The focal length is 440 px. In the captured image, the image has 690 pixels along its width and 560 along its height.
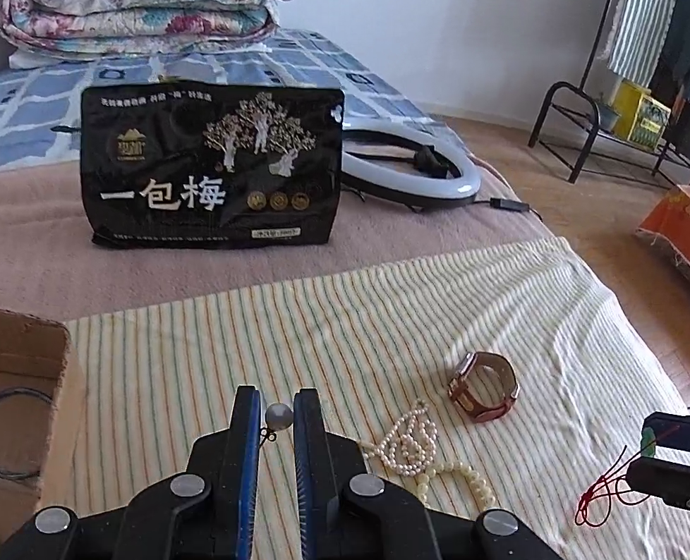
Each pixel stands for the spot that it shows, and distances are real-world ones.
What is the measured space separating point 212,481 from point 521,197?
157.1 cm

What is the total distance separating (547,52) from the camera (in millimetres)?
1844

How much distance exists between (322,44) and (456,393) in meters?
1.264

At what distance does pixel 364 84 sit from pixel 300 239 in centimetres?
70.5

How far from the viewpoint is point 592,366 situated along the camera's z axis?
391 mm

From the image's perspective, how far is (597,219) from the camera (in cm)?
152.6

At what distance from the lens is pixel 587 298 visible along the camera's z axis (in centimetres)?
46.3

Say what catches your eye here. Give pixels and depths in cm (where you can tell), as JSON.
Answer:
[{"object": "striped cloth", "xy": [202, 340], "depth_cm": 31.1}, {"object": "clothes rack", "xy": [653, 58]}, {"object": "small pearl earring", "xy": [279, 417], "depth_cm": 11.8}, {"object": "cream bead bracelet", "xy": [463, 481]}, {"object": "black snack bag", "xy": [212, 178], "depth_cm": 36.7}, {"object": "dark bangle", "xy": [11, 431]}]

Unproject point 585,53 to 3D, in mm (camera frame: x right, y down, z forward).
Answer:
(1378, -1227, 1901)

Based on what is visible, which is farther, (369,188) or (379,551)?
(369,188)

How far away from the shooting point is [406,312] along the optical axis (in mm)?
384

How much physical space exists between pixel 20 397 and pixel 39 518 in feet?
0.772

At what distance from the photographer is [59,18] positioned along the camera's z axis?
71.8 cm

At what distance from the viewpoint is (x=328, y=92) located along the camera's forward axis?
1.189 feet

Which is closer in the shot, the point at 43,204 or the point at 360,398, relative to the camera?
the point at 360,398

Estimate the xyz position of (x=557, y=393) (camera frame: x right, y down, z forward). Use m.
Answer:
(0.195, 0.099, 0.352)

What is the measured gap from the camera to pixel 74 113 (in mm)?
584

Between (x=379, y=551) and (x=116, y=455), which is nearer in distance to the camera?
(x=379, y=551)
